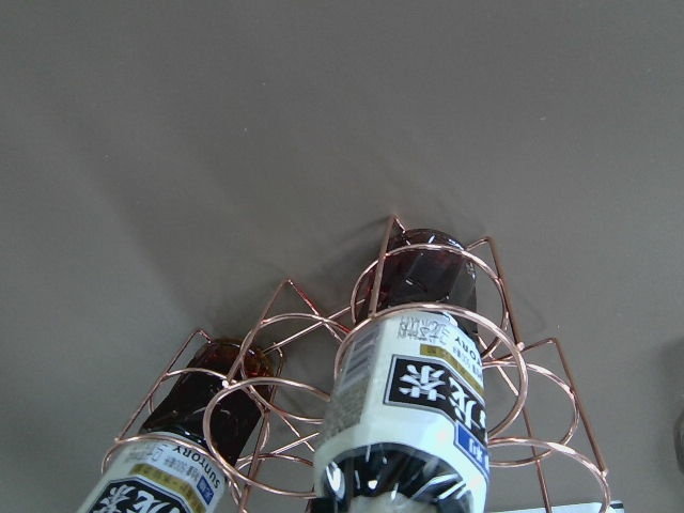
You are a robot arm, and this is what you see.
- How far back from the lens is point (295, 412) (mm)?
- 398 millimetres
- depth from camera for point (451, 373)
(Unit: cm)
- 17.4 centimetres
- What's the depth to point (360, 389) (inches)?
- 6.8 inches
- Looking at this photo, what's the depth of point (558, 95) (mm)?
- 255 millimetres
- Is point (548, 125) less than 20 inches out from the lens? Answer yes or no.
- yes
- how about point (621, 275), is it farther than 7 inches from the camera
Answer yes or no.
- yes
